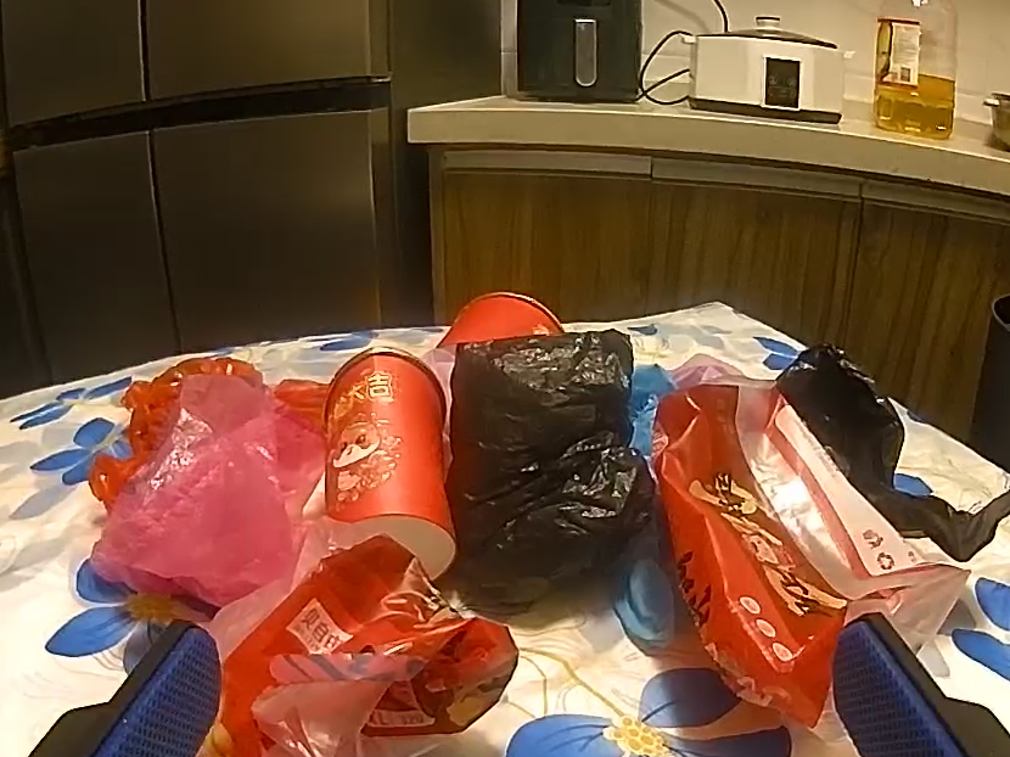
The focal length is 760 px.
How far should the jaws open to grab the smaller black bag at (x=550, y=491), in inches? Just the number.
3.2
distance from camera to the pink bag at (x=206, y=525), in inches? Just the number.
8.6
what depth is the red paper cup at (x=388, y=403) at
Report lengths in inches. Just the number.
12.2
